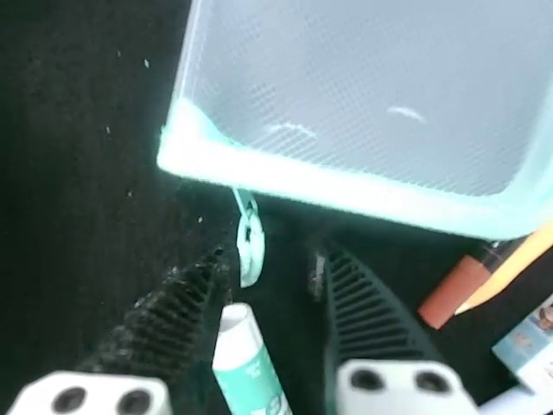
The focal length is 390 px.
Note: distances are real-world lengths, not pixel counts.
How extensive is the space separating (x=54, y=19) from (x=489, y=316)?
0.179 metres

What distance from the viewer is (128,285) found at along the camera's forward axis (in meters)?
0.141

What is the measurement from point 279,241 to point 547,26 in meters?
0.111

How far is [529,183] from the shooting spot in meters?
0.132

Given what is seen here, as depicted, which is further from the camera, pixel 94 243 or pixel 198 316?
pixel 94 243

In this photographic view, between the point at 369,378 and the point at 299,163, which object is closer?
the point at 369,378

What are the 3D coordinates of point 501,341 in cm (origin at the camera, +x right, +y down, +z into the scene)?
(8.5, 5.1, 14.6)

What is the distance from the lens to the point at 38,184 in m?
0.133

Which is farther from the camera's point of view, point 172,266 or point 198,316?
point 172,266

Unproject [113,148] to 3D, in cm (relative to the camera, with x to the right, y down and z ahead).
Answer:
(-5.2, -1.8, 13.1)

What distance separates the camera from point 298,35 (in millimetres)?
124

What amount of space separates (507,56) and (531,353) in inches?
3.97

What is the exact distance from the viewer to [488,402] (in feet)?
0.488

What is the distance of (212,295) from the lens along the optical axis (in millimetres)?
108

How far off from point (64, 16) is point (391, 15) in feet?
0.335

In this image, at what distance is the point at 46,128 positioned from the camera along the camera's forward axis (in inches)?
5.10

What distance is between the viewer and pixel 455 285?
0.135 meters

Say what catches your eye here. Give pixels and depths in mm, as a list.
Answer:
- pouch [364, 95]: 128 mm
